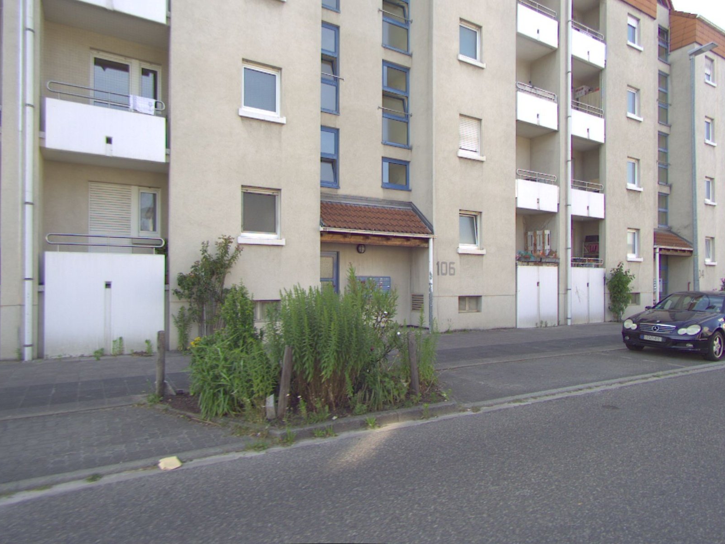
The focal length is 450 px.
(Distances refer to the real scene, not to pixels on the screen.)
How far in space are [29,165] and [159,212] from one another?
107 inches

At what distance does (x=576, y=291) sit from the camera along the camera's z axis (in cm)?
1669

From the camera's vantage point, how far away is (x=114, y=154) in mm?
8517

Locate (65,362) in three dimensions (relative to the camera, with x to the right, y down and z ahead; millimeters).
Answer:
(-5410, 1584, 7840)

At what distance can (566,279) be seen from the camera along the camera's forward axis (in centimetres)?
1619

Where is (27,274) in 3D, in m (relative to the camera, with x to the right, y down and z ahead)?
(-6.02, 0.04, 7.72)

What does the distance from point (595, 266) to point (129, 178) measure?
16039 millimetres

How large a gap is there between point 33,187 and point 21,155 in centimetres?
62

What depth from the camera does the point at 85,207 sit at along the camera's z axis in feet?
30.7

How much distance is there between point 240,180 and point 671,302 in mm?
11331

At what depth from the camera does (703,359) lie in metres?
9.32

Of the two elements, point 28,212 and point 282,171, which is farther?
point 282,171

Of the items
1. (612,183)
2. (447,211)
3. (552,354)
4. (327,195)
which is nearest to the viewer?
(552,354)

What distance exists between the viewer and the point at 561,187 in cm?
1625

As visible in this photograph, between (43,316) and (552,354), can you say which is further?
(552,354)

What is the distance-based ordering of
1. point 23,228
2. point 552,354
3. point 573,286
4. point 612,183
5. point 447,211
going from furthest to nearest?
1. point 612,183
2. point 573,286
3. point 447,211
4. point 552,354
5. point 23,228

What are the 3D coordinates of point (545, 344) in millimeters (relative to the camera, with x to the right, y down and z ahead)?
(4307, 1640, 10764)

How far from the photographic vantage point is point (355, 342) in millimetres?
5176

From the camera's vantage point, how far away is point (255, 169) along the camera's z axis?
33.2 ft

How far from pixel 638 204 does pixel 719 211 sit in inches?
299

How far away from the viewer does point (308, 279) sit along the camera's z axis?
35.3 feet

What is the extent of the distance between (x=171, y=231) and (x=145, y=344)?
227cm

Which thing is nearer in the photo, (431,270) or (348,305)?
(348,305)
